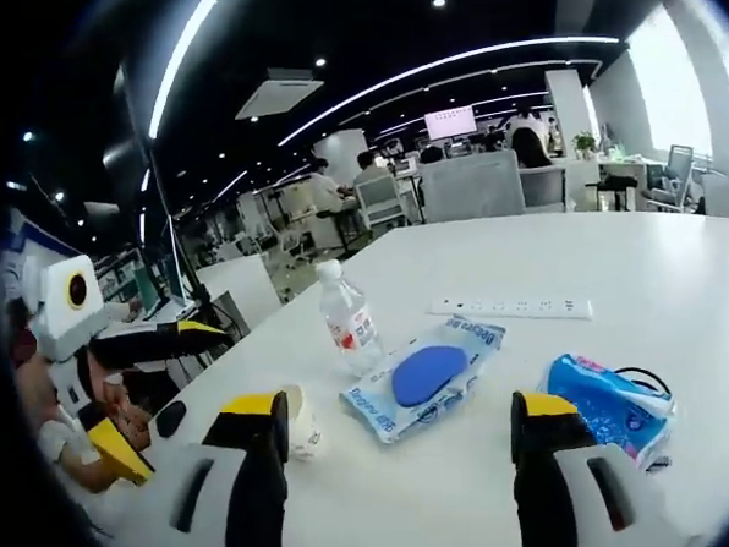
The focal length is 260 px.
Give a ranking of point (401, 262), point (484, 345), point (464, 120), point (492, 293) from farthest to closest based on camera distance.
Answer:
point (464, 120) > point (401, 262) > point (492, 293) > point (484, 345)

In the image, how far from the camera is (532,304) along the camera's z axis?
38.4 centimetres

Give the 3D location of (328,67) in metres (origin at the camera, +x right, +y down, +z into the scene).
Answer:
(-0.617, -2.962, 2.822)

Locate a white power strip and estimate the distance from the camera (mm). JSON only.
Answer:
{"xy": [509, 307], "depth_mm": 403}

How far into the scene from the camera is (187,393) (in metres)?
0.47

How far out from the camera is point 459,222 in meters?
1.01

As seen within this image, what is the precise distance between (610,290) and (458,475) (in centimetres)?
41.8

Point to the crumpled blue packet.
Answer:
(607, 400)

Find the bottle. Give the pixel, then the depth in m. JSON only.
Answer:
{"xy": [350, 321], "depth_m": 0.329}

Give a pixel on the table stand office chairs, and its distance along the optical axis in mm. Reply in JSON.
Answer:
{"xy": [470, 184], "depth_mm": 1062}

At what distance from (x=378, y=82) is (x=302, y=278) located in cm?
345.5

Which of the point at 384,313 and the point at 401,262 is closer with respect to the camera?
the point at 384,313

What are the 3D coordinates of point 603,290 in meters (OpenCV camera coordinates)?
(0.434, 0.029, 0.318)

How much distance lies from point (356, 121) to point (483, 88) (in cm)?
314.5

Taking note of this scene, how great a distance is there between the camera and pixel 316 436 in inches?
10.04

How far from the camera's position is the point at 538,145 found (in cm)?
121.6

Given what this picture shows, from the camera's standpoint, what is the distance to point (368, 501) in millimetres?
190

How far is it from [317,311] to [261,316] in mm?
1677

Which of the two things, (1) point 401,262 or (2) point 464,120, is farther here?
(2) point 464,120

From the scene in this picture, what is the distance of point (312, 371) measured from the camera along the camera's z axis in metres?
0.43

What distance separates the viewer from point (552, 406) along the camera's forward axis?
0.240 feet
